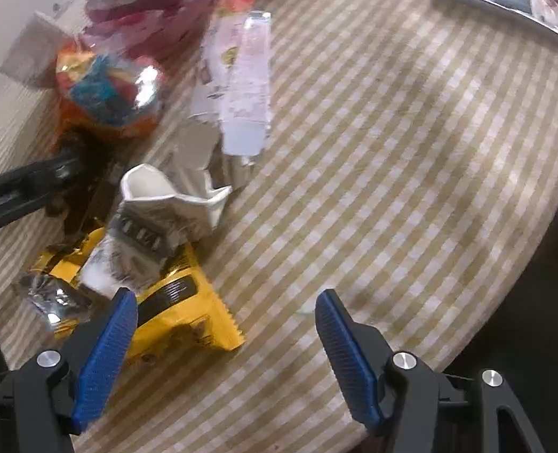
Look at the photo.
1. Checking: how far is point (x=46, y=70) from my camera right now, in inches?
6.6 in
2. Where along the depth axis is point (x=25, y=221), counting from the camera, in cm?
22.0 cm
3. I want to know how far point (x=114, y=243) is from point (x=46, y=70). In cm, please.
14.9 cm
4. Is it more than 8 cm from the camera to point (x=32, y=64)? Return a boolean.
True
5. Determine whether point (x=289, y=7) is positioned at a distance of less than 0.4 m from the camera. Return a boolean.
True
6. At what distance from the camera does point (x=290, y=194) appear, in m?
0.161 m
